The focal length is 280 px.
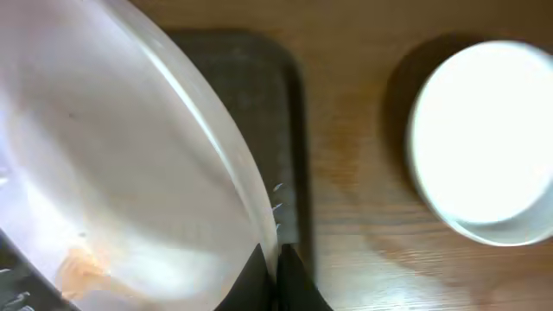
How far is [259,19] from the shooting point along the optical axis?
0.851 ft

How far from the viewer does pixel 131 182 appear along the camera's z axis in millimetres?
121

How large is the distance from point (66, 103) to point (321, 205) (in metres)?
0.20

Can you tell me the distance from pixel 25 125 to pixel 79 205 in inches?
1.69

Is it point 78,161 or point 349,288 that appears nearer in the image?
point 78,161

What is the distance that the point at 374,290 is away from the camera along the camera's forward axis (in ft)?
0.84

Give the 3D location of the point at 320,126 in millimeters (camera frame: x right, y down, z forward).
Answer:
(44, -26, 261)

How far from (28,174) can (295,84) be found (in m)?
0.20

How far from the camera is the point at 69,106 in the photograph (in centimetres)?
11.4

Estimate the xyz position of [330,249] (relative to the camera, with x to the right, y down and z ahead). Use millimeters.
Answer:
(52, 87, 256)

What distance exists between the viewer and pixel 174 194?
0.381ft

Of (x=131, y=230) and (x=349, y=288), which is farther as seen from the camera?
(x=349, y=288)

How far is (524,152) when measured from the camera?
0.28 m

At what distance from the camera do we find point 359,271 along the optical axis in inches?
10.12

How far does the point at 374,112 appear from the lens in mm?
266

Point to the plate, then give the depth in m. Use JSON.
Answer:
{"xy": [130, 172], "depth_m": 0.119}

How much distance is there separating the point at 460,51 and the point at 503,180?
0.437 ft

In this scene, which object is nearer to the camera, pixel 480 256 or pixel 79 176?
pixel 79 176
